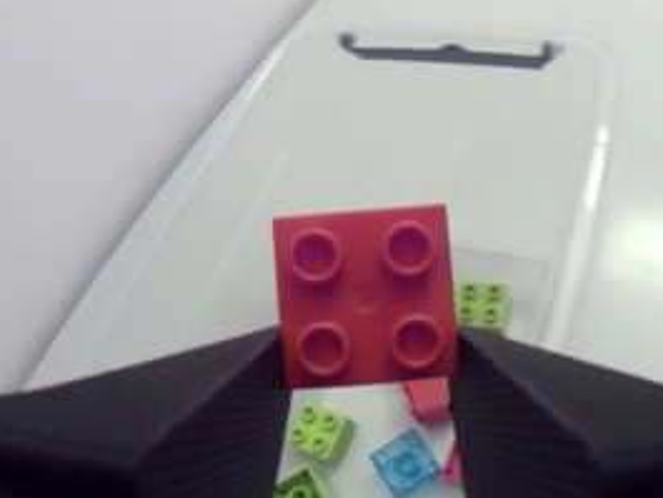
Relative to the camera, the spot at (511, 384) sits at a depth of 0.071 meters.
The camera sees the spot at (81, 336) at a depth of 0.486 meters.
Of the two, the spot at (33, 13) and the spot at (171, 111), the farther is the spot at (171, 111).
In the depth comparison of the spot at (211, 336) and the spot at (649, 73), the closer one is the spot at (211, 336).
